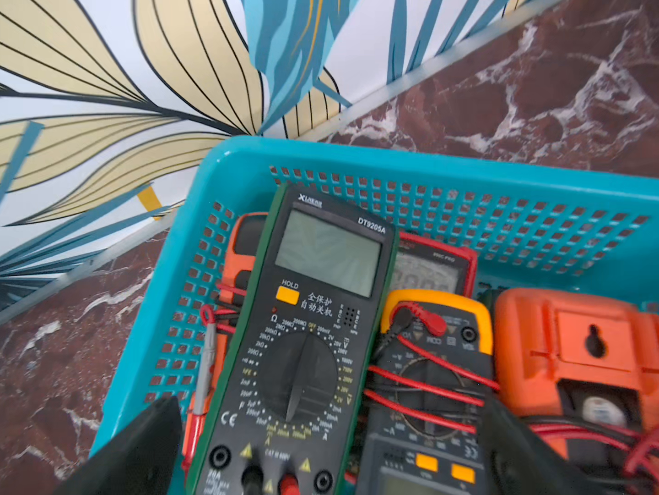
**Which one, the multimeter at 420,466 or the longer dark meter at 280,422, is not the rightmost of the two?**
the longer dark meter

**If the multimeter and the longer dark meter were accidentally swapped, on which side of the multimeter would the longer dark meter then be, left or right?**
right

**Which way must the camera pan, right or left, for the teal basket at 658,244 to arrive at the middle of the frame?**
right

